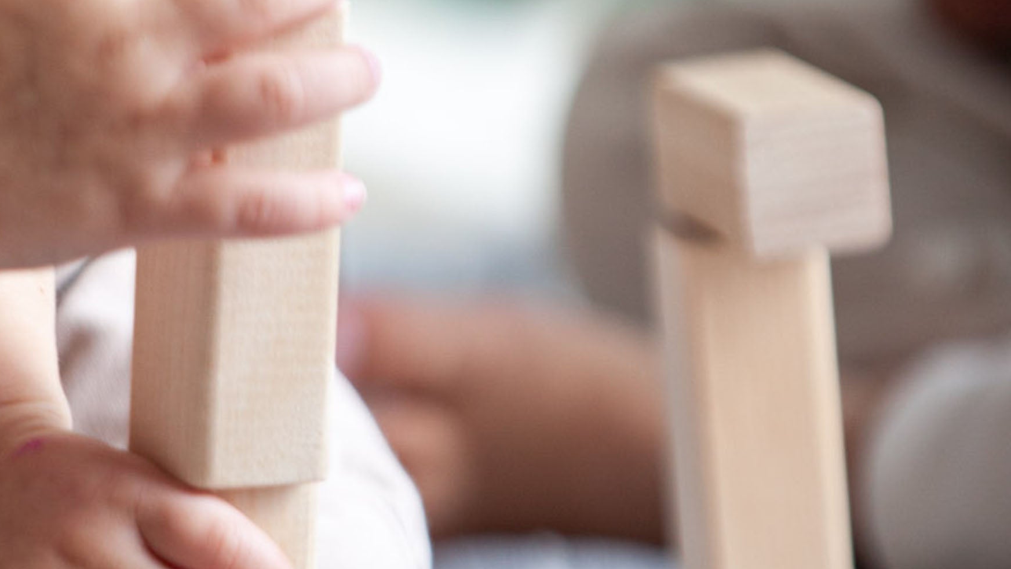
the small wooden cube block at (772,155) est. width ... 0.042 m
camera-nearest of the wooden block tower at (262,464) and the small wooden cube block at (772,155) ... the wooden block tower
